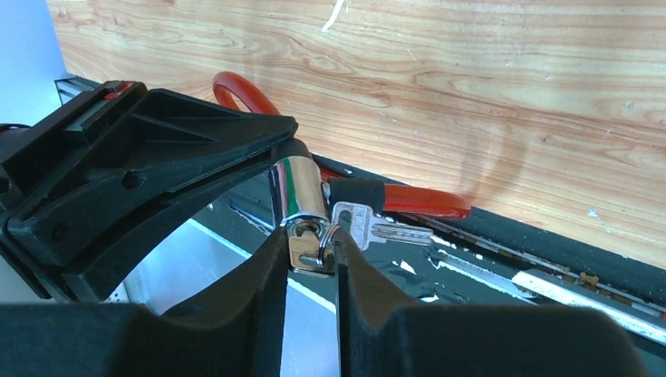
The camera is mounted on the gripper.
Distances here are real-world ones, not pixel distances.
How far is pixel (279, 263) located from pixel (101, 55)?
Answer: ~55.0 cm
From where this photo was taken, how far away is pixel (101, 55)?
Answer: ~52.1 cm
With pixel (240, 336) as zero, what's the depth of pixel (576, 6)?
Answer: ~12.4 cm
